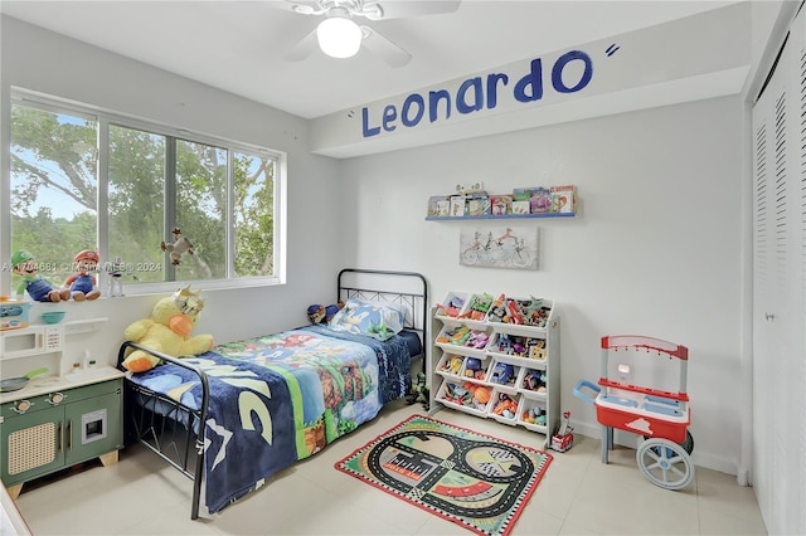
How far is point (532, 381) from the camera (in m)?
2.859
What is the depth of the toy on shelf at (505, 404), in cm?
294.1
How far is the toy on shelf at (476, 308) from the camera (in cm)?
317.2
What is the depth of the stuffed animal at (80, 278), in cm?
245.7
